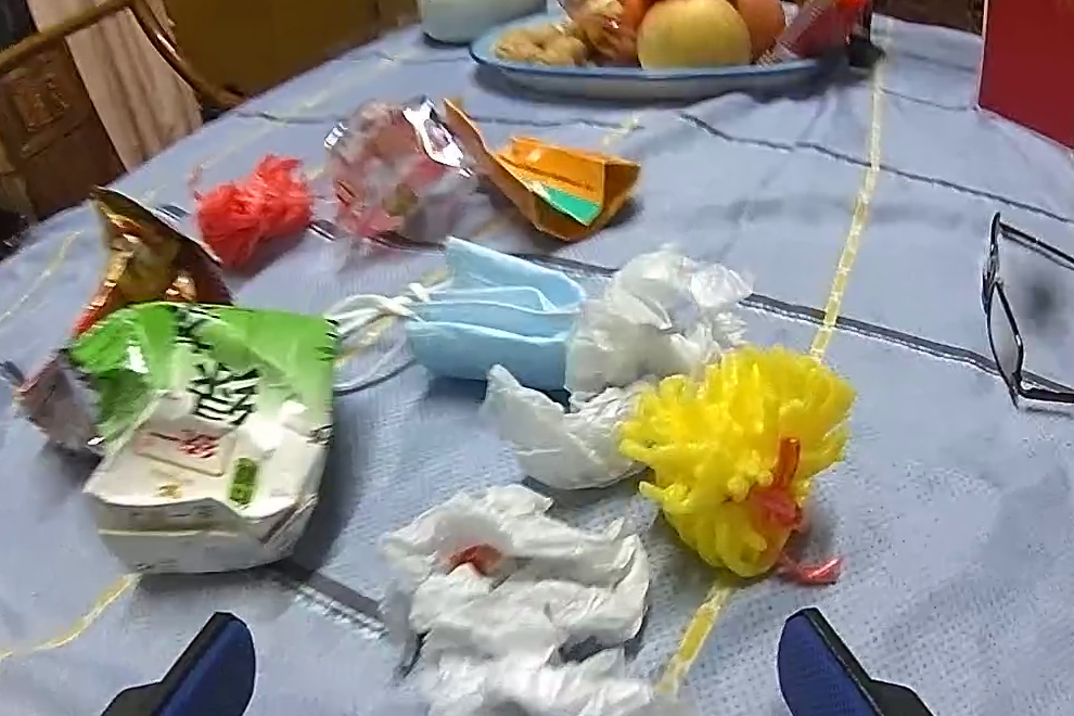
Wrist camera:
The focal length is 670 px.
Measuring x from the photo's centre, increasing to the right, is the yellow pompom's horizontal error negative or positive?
positive
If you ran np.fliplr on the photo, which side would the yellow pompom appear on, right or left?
left
